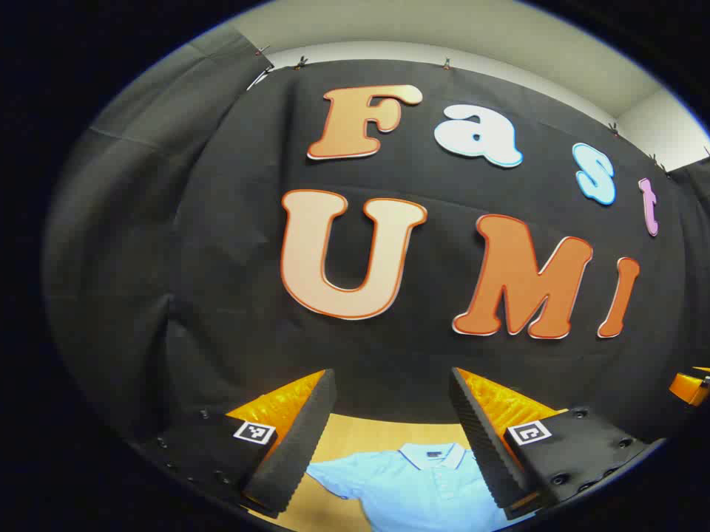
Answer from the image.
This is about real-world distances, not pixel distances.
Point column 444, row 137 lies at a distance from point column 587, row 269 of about 526 millimetres.
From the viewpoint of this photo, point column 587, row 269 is 377 millimetres away.
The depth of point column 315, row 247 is 539 millimetres.
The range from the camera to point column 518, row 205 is 426 millimetres.
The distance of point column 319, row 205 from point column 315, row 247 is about 110 millimetres.
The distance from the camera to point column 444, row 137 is 462 millimetres.
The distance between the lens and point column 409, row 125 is 486 millimetres.
